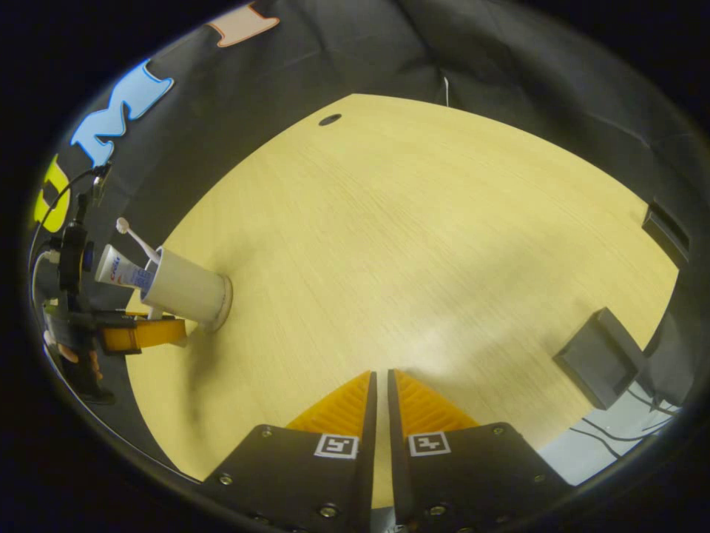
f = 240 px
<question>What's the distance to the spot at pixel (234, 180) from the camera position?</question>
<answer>506 mm</answer>
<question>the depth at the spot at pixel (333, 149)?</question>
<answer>383 mm</answer>
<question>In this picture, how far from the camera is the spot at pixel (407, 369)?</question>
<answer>172 mm</answer>
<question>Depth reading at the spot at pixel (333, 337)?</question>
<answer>218 mm</answer>
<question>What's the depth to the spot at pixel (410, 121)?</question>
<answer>344 mm</answer>
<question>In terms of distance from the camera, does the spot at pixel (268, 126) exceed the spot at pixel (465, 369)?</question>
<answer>yes</answer>
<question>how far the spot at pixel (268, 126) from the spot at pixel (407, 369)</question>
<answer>676 mm</answer>
